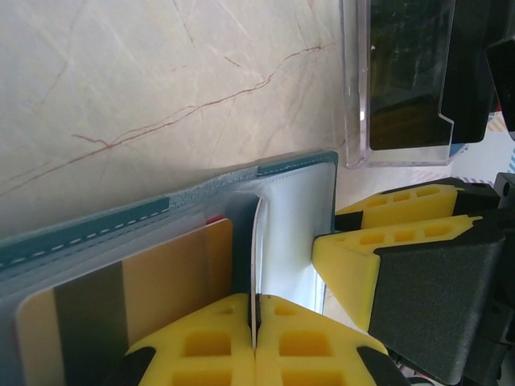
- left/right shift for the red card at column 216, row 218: left by 1.2 cm
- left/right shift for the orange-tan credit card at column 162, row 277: left by 2.5 cm
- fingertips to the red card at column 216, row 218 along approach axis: 1.7 cm
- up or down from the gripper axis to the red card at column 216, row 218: up
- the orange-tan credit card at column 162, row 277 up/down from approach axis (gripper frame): up by 1.5 cm
